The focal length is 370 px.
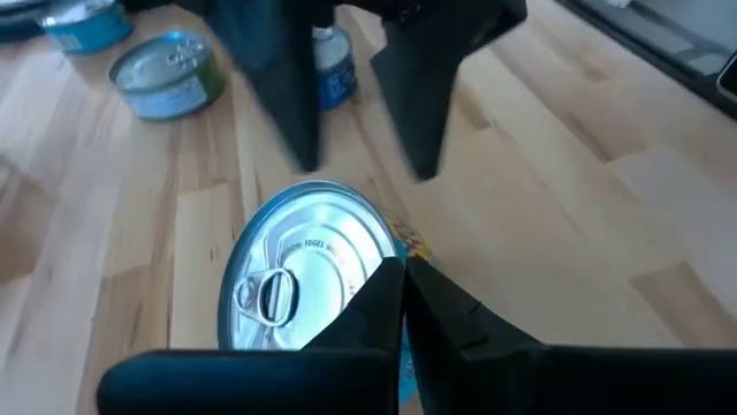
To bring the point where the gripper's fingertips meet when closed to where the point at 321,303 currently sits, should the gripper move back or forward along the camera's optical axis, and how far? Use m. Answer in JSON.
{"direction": "forward", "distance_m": 0.021}

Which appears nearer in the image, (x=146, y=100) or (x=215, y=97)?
(x=146, y=100)

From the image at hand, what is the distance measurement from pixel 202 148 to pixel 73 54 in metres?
0.267

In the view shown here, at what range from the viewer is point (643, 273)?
7.14 inches

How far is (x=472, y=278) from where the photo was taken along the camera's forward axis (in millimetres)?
190

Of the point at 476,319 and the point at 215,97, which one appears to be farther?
the point at 215,97

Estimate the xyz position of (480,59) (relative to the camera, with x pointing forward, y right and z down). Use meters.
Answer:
(0.310, 0.092, -0.127)

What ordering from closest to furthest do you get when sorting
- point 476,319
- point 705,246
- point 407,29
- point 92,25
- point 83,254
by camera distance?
point 476,319 → point 407,29 → point 705,246 → point 83,254 → point 92,25

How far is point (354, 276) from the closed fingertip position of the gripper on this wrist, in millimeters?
24

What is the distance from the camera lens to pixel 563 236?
199 mm

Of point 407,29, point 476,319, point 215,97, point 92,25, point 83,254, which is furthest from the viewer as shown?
point 92,25

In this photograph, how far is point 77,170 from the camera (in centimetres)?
28.1

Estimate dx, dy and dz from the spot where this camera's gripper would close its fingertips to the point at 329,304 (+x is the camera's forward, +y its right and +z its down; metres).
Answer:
(0.020, -0.024, 0.013)

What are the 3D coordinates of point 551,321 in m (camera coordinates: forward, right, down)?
(0.173, 0.084, 0.051)

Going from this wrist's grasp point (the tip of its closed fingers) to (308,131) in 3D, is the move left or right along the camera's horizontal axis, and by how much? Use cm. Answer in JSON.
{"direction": "left", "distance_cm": 2.9}

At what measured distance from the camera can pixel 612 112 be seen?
254 mm

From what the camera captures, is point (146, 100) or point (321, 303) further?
point (146, 100)

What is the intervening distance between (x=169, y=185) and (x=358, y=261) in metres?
0.193

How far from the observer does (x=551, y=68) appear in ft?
0.960

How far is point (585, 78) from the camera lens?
0.279 m

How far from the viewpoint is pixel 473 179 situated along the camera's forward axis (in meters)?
0.231

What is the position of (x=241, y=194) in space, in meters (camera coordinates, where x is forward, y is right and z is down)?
(0.246, -0.085, -0.011)

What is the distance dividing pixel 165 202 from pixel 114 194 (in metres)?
0.044

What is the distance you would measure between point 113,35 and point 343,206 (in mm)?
431

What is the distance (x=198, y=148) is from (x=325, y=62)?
115 millimetres

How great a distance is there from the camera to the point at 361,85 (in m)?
0.306

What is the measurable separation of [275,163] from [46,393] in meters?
0.172
